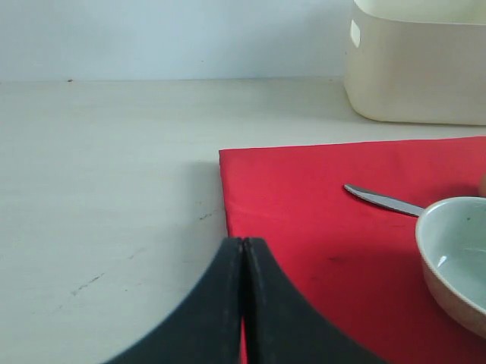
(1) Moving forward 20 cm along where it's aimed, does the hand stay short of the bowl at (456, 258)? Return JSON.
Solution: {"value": false}
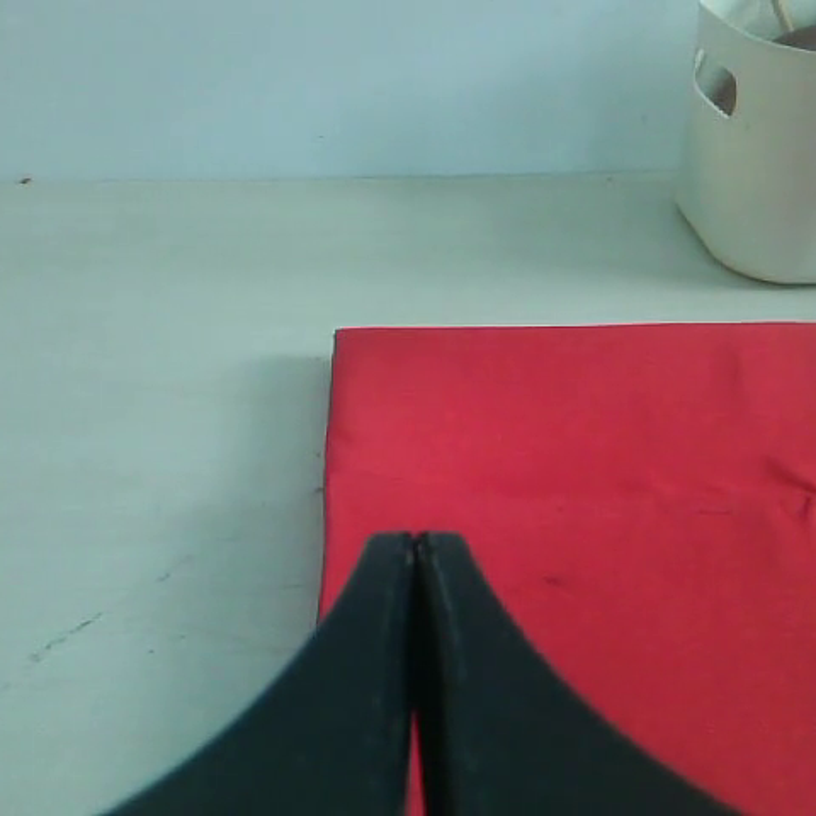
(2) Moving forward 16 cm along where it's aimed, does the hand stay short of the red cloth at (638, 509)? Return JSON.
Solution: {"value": true}
